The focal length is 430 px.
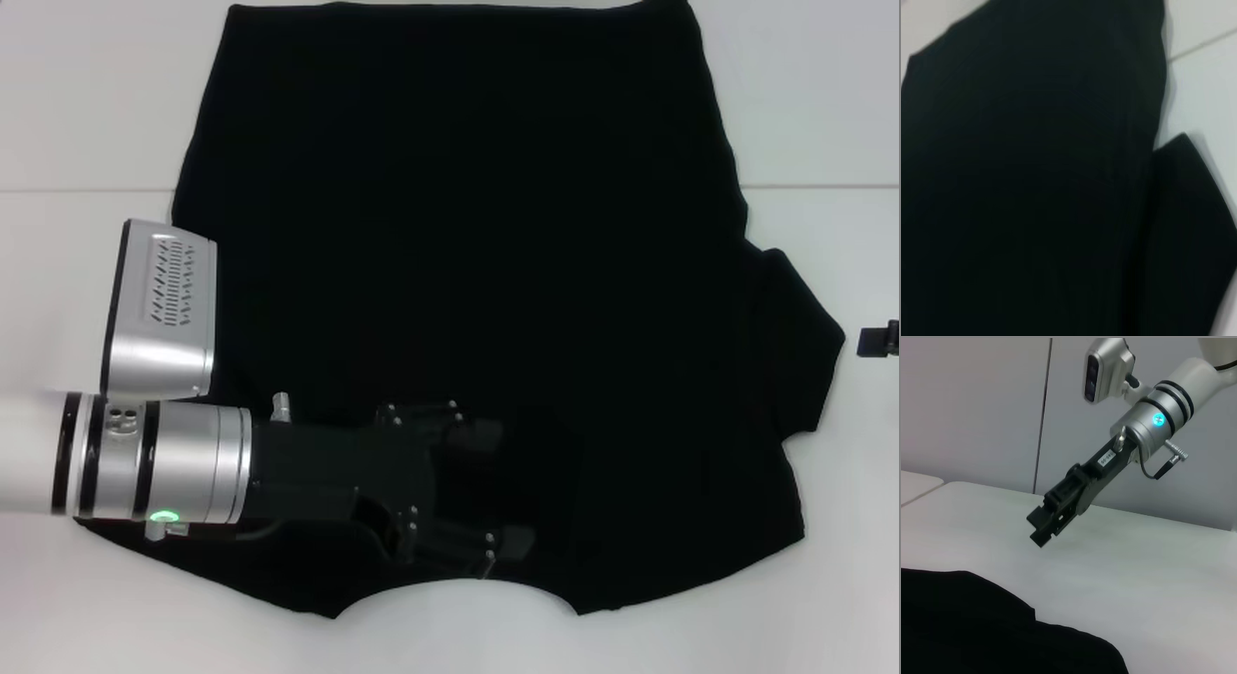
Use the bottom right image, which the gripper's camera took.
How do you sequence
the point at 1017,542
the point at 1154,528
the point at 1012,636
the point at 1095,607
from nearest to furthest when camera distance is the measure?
the point at 1012,636 → the point at 1095,607 → the point at 1017,542 → the point at 1154,528

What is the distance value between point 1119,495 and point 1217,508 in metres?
0.184

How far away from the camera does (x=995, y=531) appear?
0.625 metres

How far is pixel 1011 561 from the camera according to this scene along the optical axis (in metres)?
0.541

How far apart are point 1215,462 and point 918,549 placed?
0.529m

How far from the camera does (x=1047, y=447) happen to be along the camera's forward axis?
812 millimetres

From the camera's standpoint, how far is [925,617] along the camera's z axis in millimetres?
386

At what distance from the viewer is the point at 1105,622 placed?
0.440m

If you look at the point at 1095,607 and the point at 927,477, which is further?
the point at 927,477

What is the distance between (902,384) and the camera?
2.648ft

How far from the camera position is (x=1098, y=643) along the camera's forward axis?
379mm

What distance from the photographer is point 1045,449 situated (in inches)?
32.05

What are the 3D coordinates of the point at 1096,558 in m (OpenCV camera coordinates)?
(0.038, 0.073, 0.583)

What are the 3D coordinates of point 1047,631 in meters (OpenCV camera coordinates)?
(-0.019, 0.114, 0.386)

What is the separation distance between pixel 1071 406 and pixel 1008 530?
0.278m

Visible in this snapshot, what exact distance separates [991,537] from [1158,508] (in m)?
0.355

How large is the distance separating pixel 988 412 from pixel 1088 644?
21.56 inches

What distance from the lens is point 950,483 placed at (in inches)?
31.96

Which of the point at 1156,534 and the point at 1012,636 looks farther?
the point at 1156,534

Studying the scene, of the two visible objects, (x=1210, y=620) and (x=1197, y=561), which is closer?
(x=1210, y=620)

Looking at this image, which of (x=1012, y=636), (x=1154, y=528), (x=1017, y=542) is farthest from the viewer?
(x=1154, y=528)

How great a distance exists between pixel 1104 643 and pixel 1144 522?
398 millimetres

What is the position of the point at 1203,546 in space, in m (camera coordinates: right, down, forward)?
(0.215, 0.064, 0.684)
